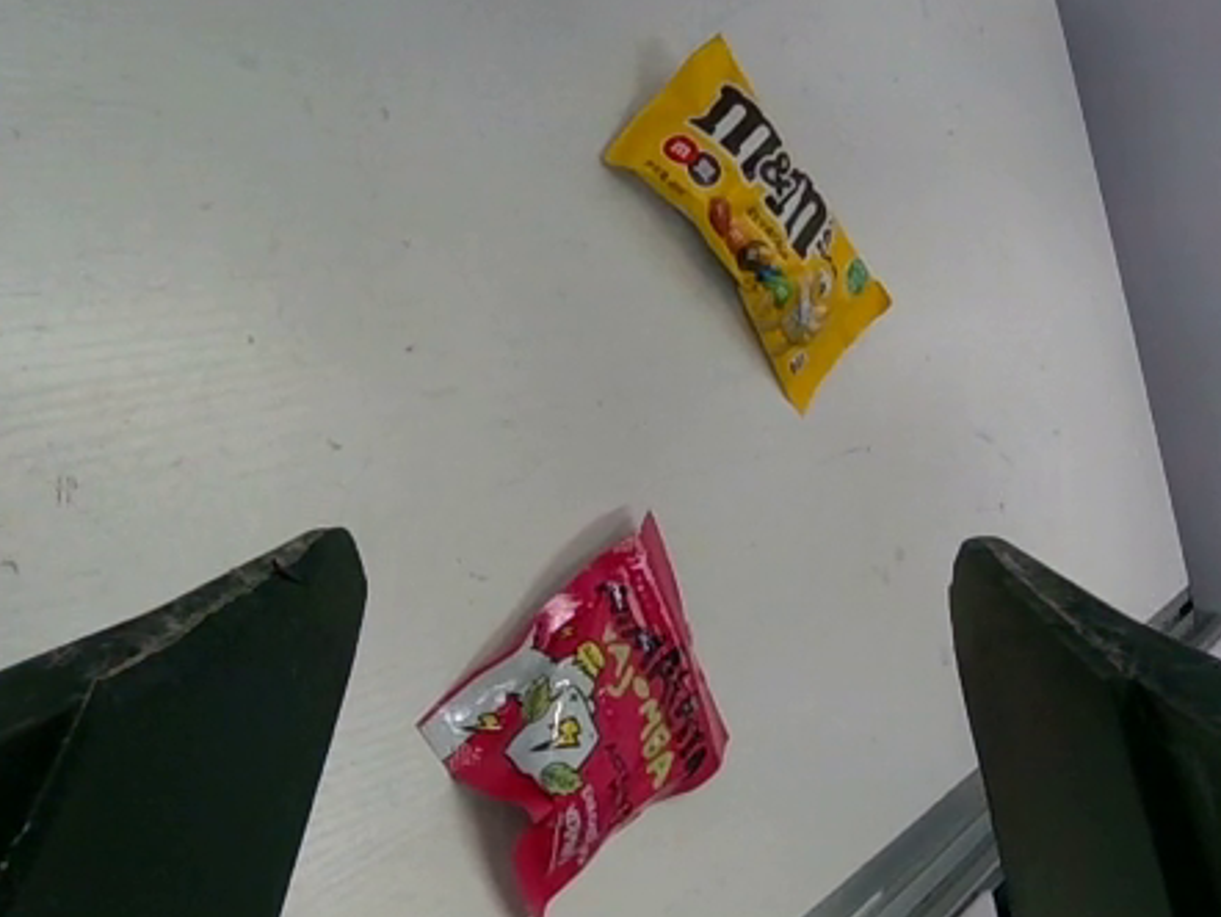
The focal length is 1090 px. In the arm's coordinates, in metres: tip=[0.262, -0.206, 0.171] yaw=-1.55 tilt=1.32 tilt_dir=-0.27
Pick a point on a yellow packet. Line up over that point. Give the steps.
Yellow packet: pixel (700, 142)
Spot straight below the gripper: (176, 640)
Error right in the picture ≈ 0.139 m
Error up in the picture ≈ 0.182 m
Picture right, in the arm's axes = (cos(yaw), sin(yaw)) = (cos(-1.55), sin(-1.55)) = (0.021, -1.000)
Picture up, in the arm's axes = (-sin(yaw), cos(yaw)) = (1.000, 0.021)
Move = error right · picture right + error up · picture up = 0.139 · (0.021, -1.000) + 0.182 · (1.000, 0.021) = (0.185, -0.135) m
Goal = tip + move = (0.262, -0.206) + (0.185, -0.135) = (0.447, -0.341) m
Length of the move = √(0.185² + (-0.135)²) = 0.229 m
Lined up already (within 0.02 m)? 0.229 ≥ 0.02, so no
